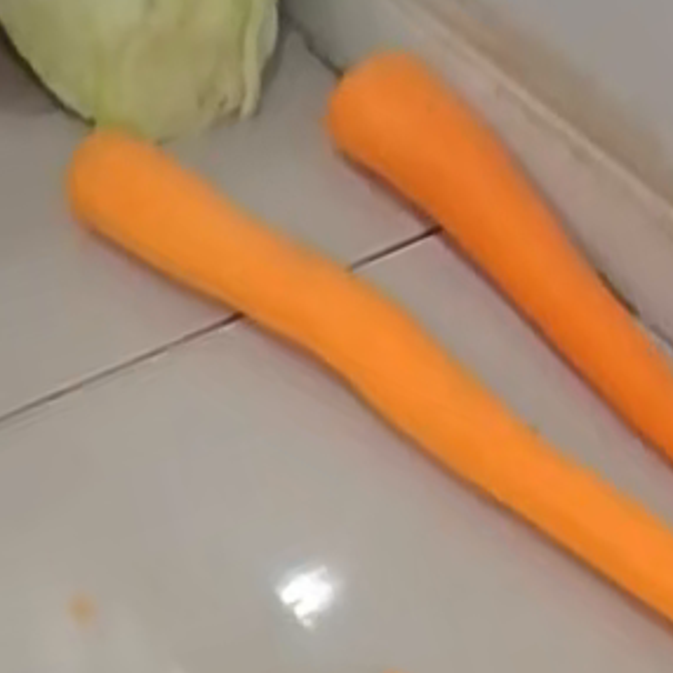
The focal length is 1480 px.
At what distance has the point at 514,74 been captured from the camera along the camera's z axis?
1.074 ft

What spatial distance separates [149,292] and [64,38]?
71 millimetres

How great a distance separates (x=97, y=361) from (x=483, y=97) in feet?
0.35

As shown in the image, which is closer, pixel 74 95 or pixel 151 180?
pixel 151 180

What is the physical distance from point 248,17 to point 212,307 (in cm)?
7.6

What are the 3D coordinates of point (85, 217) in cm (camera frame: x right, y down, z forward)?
(-5.4, -2.6, 32.1)

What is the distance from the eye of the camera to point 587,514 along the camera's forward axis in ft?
0.89

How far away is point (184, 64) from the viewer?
35.0 cm

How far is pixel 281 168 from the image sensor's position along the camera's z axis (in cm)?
36.1

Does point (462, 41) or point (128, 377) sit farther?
point (462, 41)

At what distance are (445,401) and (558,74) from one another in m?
0.08

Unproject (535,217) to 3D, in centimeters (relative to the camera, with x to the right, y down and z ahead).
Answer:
(4.0, -2.4, 30.4)

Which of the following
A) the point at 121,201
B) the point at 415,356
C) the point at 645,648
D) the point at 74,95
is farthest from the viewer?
the point at 74,95

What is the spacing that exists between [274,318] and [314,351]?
12 millimetres

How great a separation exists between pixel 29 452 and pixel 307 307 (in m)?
0.06

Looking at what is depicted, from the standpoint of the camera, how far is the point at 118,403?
0.30 m

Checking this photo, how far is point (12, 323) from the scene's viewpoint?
1.024ft

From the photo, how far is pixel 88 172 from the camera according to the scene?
0.32 metres

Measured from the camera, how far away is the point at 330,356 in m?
0.30

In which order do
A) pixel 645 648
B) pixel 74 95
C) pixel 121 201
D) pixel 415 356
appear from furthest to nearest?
1. pixel 74 95
2. pixel 121 201
3. pixel 415 356
4. pixel 645 648

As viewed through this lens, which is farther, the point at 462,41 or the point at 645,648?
the point at 462,41

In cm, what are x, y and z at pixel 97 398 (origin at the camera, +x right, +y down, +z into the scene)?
(-4.9, 1.3, 30.0)

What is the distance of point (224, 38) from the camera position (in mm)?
349
